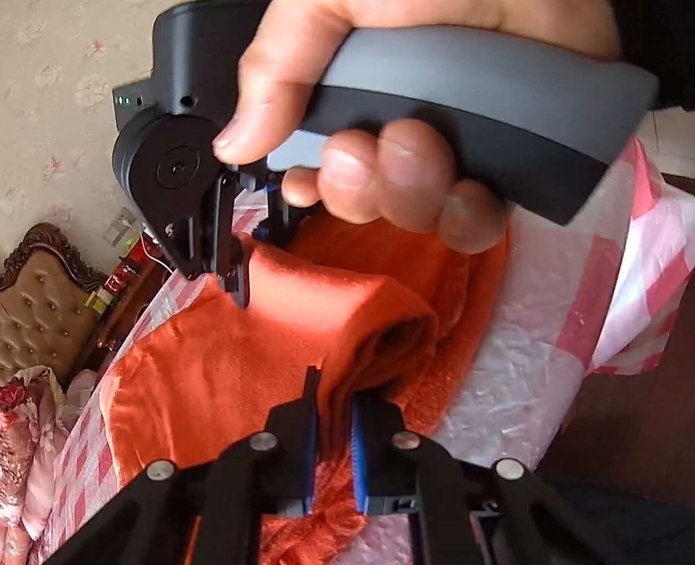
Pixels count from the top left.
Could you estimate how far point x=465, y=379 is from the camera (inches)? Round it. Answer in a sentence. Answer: Point x=465, y=379 has a depth from the camera of 4 in.
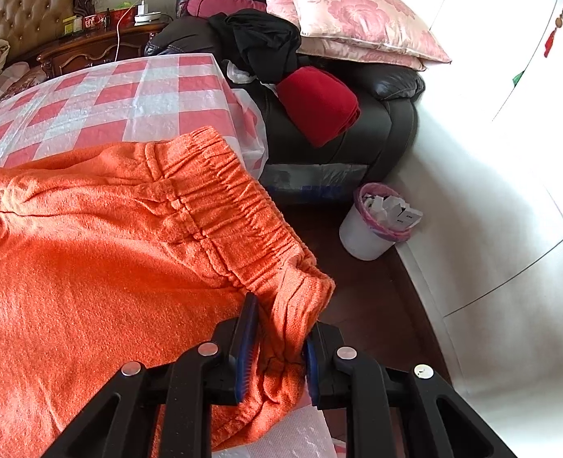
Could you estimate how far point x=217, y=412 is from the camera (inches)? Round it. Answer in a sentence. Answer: Point x=217, y=412 has a depth from the camera of 3 in.
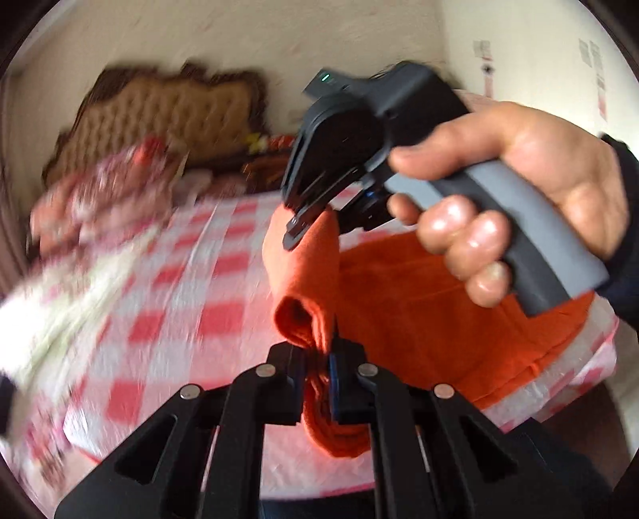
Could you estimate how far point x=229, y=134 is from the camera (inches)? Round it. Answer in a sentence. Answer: Point x=229, y=134 has a depth from the camera of 49 in.
